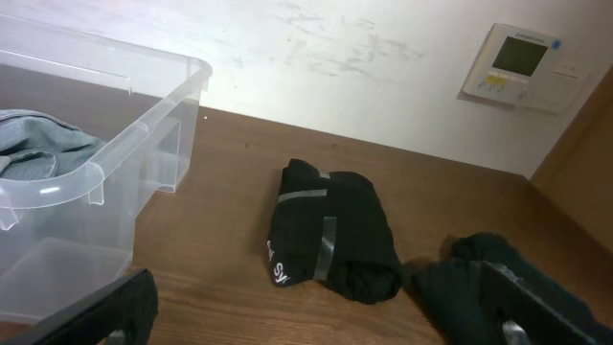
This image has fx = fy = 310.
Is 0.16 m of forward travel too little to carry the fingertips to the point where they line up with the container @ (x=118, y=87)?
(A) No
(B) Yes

B

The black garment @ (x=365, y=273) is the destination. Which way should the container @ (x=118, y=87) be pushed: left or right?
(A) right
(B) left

A

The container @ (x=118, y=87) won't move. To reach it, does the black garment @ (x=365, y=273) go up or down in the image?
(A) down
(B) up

B

